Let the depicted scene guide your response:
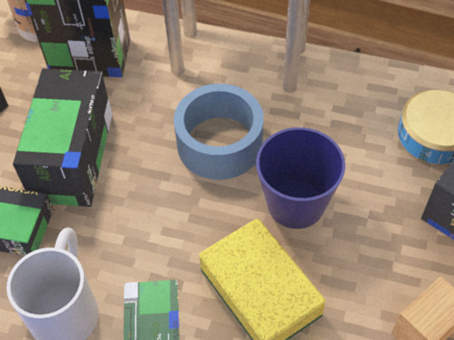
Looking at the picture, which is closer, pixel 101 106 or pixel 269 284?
pixel 269 284

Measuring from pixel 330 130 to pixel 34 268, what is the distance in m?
0.364

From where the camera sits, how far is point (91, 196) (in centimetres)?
77.4

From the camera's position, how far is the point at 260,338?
0.658 meters

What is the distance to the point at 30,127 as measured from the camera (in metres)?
0.744

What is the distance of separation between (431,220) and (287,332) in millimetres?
201

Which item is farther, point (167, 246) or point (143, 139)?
point (143, 139)

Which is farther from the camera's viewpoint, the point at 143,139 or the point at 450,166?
the point at 143,139

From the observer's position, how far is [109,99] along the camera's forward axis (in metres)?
0.861

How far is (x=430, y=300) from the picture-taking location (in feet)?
2.161

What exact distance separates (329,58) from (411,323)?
37.0 centimetres

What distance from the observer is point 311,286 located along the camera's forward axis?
0.684m

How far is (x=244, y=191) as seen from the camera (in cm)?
78.5

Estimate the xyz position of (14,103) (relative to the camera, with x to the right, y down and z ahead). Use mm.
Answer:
(-254, -79, 861)

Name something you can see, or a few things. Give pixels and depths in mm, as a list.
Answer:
- cup [299,175]: 781 mm
- sponge [261,284]: 686 mm

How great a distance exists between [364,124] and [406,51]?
0.911 meters

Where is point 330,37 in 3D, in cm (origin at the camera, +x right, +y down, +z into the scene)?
(24.8, -31.8, 173.2)

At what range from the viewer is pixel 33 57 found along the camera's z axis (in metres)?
0.902
